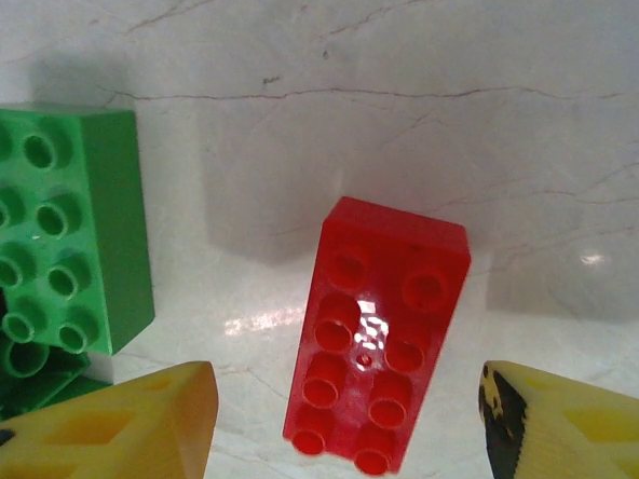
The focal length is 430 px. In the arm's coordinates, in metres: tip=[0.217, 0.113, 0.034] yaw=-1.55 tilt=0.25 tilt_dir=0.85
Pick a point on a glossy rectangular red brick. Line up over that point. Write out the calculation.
Glossy rectangular red brick: pixel (378, 330)
Where the gripper would land: (351, 366)
Offset right in the picture ≈ 0.006 m
Offset up in the picture ≈ 0.011 m
Picture right, in the arm's axes = (cos(yaw), sin(yaw)) = (cos(-1.55), sin(-1.55)) = (0.021, -1.000)
Picture up, in the arm's axes = (-sin(yaw), cos(yaw)) = (1.000, 0.021)
Move = offset right * picture right + offset up * picture up = 0.006 * (0.021, -1.000) + 0.011 * (1.000, 0.021) = (0.011, -0.006) m
New position = tip + move = (0.217, 0.113) + (0.011, -0.006) = (0.228, 0.107) m
Distance to move = sqrt(0.011^2 + (-0.006)^2) = 0.013 m
Lined up before moving (within 0.02 m)? 0.013 < 0.02, so yes
